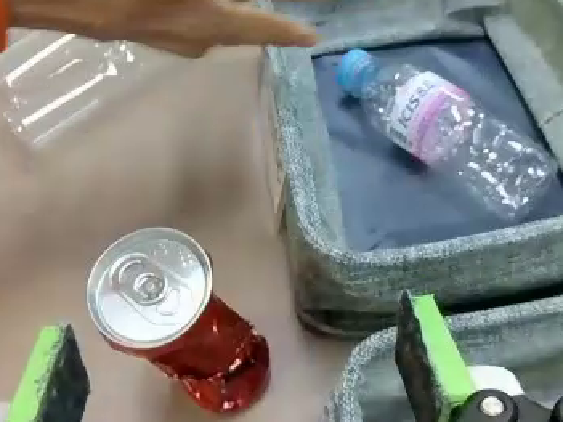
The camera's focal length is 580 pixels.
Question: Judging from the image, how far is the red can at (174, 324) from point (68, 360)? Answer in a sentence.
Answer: It's about 87 mm.

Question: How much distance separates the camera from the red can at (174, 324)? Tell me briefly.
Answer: Looks like 213 mm.

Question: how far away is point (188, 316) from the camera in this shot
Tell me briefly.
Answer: 214 mm or so.

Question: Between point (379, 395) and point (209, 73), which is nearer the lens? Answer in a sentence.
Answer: The nearer one is point (379, 395).

